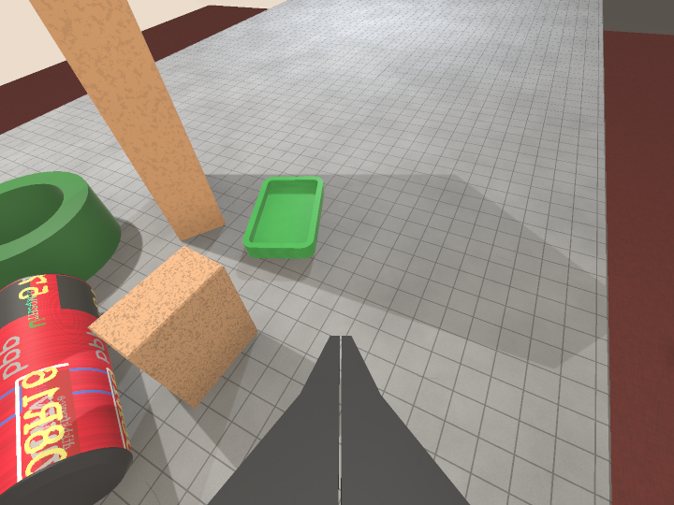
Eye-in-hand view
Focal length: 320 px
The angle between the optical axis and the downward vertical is 41 degrees.
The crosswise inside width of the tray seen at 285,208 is 4.9 cm.
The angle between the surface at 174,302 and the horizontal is 1 degree.
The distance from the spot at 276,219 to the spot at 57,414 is 19.3 cm.
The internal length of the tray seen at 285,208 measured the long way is 8.4 cm.
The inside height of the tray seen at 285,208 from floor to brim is 0.8 cm.
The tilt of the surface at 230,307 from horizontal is 90 degrees.
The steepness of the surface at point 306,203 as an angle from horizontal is 0 degrees.
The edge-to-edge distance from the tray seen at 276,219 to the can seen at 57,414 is 10.8 cm.
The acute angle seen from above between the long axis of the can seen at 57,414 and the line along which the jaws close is 54 degrees.
